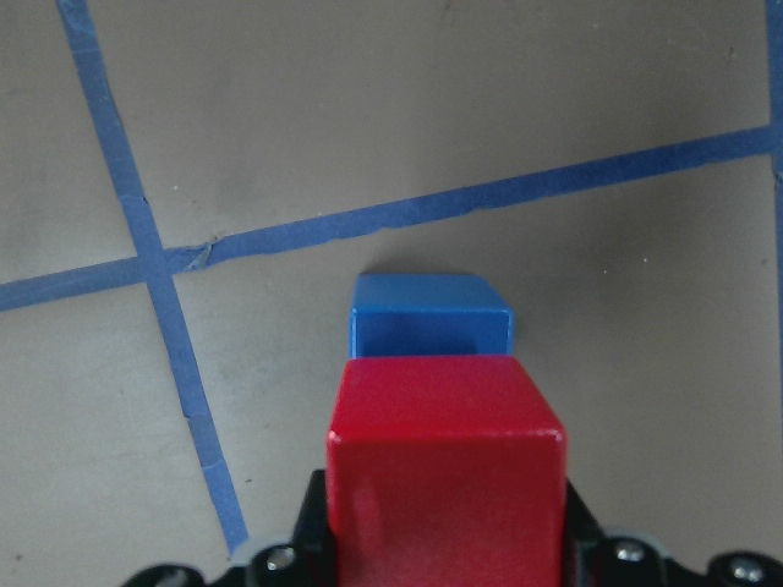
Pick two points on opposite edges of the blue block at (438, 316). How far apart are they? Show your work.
Actual span: about 4.8 cm
Edge pixels: (350, 316), (513, 316)
Apparent span = 513 - 350 = 163 px
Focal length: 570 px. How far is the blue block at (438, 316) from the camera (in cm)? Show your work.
Distance = focal length * actual span / apparent span = 570 * 4.8 / 163 = 16.8 cm
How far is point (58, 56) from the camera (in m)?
0.195
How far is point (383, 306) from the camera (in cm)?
17.0
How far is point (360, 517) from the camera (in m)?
0.128
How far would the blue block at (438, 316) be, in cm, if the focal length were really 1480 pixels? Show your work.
Distance = focal length * actual span / apparent span = 1480 * 4.8 / 163 = 43.6 cm
